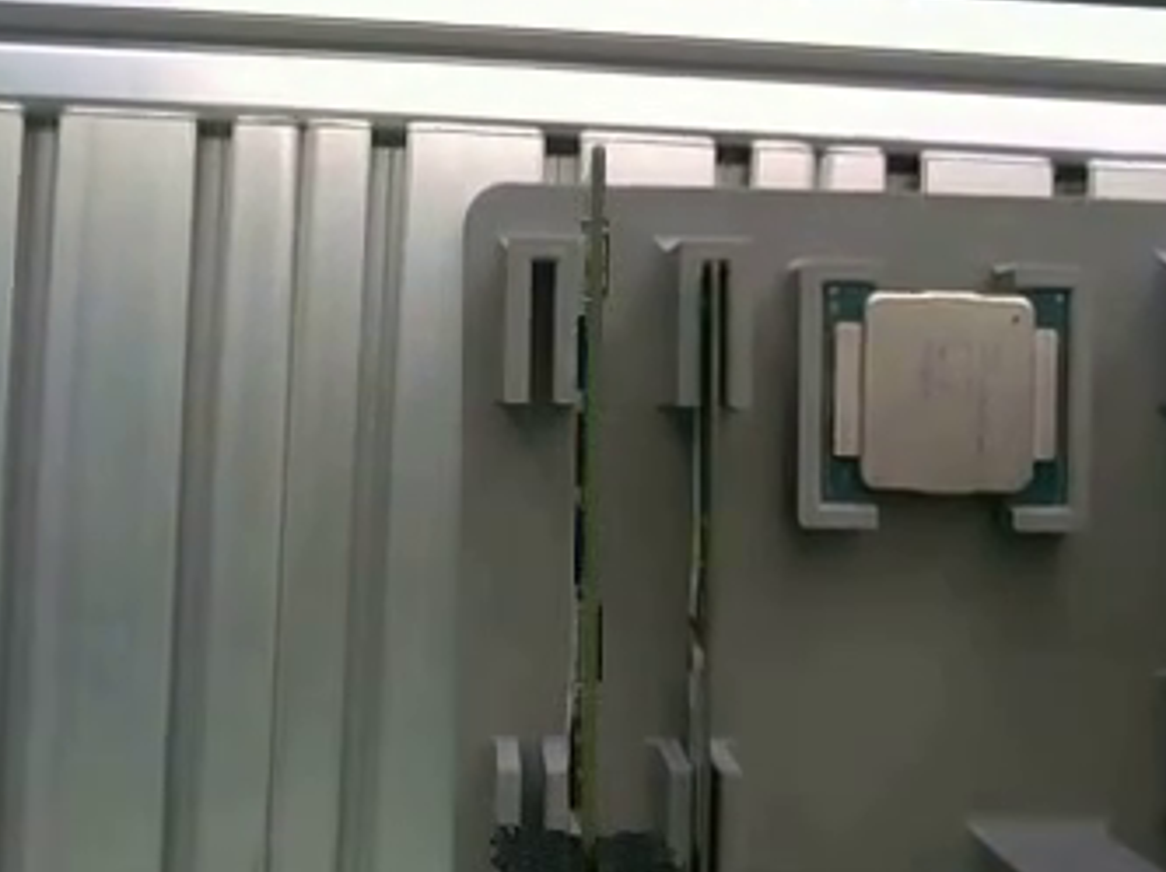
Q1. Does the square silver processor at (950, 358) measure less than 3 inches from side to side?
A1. Yes

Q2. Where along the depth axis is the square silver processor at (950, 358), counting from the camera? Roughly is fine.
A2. Its depth is about 12 inches.

